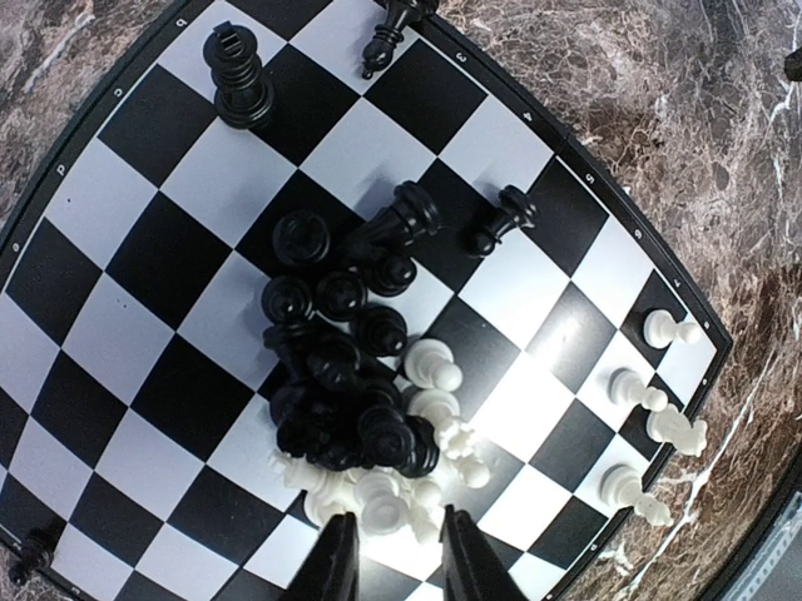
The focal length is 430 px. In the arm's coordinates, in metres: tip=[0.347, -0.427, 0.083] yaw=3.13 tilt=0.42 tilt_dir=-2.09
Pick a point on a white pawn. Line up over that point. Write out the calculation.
White pawn: pixel (622, 491)
Spot straight below the gripper: (389, 504)
Error right in the picture ≈ 0.104 m
Error up in the picture ≈ -0.031 m (as if seen from straight overhead; perspective puts the point's pixel above the landing spot)
Picture right, in the arm's axes = (cos(yaw), sin(yaw)) = (cos(3.13), sin(3.13)) = (-1.000, 0.012)
Picture up, in the arm's axes = (-sin(yaw), cos(yaw)) = (-0.012, -1.000)
Move = error right × picture right + error up × picture up = 0.104 × (-1.000, 0.012) + (-0.031) × (-0.012, -1.000) = (-0.104, 0.032) m
Target = tip + move = (0.347, -0.427) + (-0.104, 0.032) = (0.243, -0.395) m
Length of the move = √((-0.104)² + 0.032²) = 0.109 m
Lined up to begin with (within 0.02 m)? 0.109 ≥ 0.02, so no
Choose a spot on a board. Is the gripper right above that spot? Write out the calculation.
Board: pixel (140, 378)
Spot straight below the gripper: (389, 504)
Error right in the picture ≈ -0.074 m
Error up in the picture ≈ 0.029 m
Picture right, in the arm's axes = (cos(yaw), sin(yaw)) = (cos(3.13), sin(3.13)) = (-1.000, 0.012)
Picture up, in the arm's axes = (-sin(yaw), cos(yaw)) = (-0.012, -1.000)
Move = error right × picture right + error up × picture up = -0.074 × (-1.000, 0.012) + 0.029 × (-0.012, -1.000) = (0.074, -0.030) m
Target = tip + move = (0.347, -0.427) + (0.074, -0.030) = (0.421, -0.457) m
Length of the move = √(0.074² + (-0.030)²) = 0.080 m
Lined up (within 0.02 m)? 0.080 ≥ 0.02, so no
